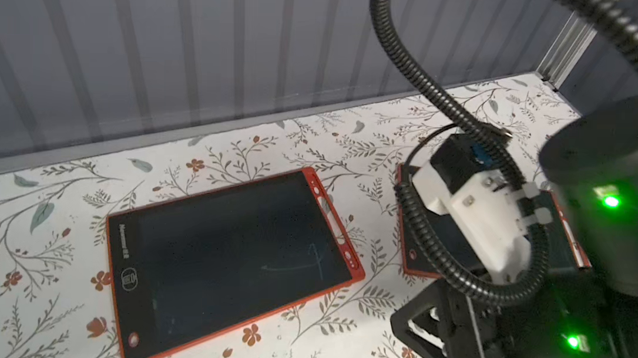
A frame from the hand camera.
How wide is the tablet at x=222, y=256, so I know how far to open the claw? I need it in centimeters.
14.0 cm.
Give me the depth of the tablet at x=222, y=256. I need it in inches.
15.1 in.
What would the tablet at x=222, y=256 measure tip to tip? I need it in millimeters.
222 mm.
